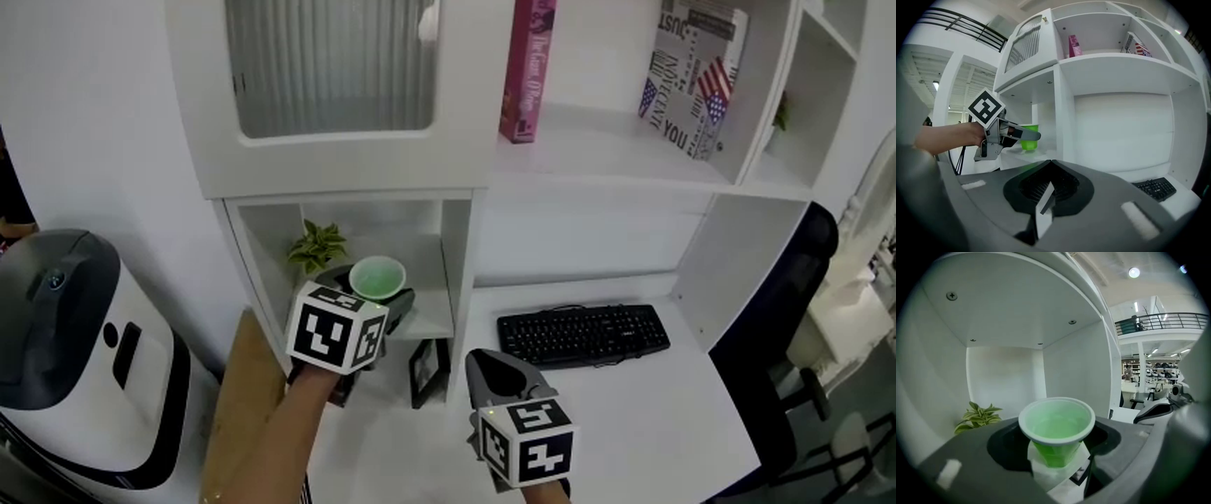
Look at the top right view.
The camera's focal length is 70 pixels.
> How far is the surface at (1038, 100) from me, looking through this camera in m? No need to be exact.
0.39 m
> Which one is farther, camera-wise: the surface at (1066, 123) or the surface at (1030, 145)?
the surface at (1030, 145)
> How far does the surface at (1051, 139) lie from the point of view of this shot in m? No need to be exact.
0.48 m
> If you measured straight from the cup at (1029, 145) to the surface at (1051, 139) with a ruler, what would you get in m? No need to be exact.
0.27 m
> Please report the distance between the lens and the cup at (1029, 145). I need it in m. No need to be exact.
0.22 m
